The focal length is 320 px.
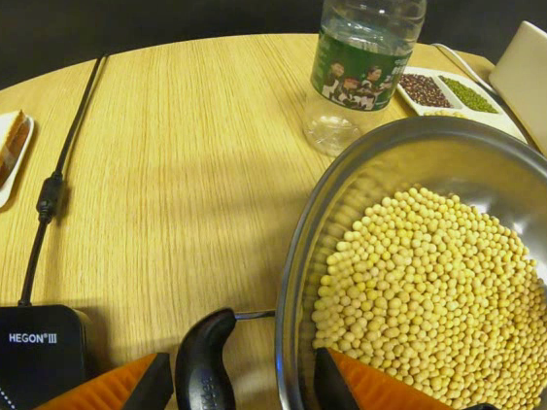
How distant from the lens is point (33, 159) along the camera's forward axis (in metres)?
0.228

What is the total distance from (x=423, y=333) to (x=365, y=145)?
13.1 cm

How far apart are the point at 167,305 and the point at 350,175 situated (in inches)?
5.41

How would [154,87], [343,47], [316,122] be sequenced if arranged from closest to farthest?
[343,47] → [316,122] → [154,87]

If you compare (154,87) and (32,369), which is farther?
(154,87)

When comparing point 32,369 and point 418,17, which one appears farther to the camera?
point 418,17

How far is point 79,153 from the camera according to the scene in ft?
0.772

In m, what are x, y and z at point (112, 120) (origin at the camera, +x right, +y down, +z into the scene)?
(-0.152, -0.095, 0.261)

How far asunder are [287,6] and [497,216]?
390 mm

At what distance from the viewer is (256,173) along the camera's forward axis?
239 mm

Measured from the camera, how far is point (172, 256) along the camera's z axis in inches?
7.62

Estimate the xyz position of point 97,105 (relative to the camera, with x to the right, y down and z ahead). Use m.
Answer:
(-0.181, -0.123, 0.274)

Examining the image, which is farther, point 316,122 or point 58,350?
point 316,122

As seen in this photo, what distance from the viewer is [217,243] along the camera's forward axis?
0.203 m

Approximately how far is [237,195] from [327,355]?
0.141 metres

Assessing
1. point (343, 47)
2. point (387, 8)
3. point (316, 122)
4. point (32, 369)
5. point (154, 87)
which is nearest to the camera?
point (32, 369)

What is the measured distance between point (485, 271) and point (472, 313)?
0.037m

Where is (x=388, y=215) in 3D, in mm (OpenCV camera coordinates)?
(78, 7, 201)

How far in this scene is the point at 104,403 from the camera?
7.6 cm

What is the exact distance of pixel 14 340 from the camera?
0.104m

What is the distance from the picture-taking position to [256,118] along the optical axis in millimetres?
274

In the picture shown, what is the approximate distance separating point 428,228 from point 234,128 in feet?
0.600

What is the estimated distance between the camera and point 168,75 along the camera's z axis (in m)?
0.308
